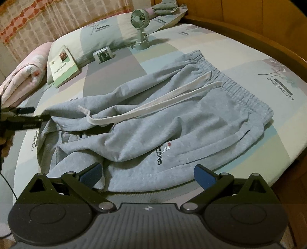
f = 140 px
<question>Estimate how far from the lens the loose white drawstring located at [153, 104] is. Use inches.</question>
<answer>The camera is 11.7 inches from the loose white drawstring located at [153, 104].</answer>
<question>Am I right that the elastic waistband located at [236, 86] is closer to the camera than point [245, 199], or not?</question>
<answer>no</answer>
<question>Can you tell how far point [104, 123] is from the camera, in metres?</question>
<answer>About 0.286 metres from the camera.</answer>
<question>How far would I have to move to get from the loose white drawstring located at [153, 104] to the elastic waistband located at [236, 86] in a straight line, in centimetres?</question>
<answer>I'd say 19.0 centimetres.</answer>
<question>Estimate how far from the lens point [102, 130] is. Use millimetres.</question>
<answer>It's 299 millimetres away.</answer>
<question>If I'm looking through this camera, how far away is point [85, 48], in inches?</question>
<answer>Close to 25.5 inches.</answer>
